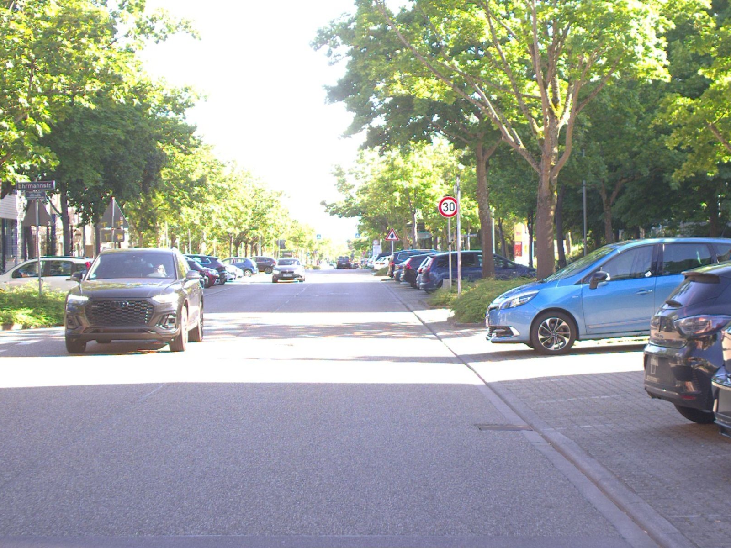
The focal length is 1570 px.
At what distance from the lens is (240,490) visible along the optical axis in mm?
10256

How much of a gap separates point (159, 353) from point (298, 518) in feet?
50.7

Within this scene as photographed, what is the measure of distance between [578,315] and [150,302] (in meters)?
6.67

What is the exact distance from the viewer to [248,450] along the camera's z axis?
1241 cm

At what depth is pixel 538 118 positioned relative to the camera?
40558mm

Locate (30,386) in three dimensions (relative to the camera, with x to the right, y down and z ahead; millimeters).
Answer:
(-3993, 1330, 18696)

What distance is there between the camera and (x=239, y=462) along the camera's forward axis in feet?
38.2

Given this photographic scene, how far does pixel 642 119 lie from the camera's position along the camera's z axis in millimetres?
48870

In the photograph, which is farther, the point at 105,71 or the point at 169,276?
the point at 105,71

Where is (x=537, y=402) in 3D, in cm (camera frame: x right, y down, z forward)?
(183, 135, 1660)

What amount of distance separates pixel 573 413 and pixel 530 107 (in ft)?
84.1

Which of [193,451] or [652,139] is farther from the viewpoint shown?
[652,139]

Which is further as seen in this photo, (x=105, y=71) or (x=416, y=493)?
(x=105, y=71)

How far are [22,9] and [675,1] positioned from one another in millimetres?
17590

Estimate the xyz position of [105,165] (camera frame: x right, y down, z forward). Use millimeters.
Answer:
(-7857, -3277, 47339)

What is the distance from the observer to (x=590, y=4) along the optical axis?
112 feet

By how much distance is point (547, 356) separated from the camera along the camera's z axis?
23.1 meters

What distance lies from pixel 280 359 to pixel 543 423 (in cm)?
906

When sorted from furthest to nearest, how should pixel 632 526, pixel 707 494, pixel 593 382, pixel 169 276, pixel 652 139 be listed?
pixel 652 139 > pixel 169 276 > pixel 593 382 > pixel 707 494 > pixel 632 526

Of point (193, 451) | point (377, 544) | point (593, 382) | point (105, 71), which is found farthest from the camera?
point (105, 71)

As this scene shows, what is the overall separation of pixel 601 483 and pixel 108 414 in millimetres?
5982

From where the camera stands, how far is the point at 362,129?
45255 mm

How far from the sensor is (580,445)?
1249 cm
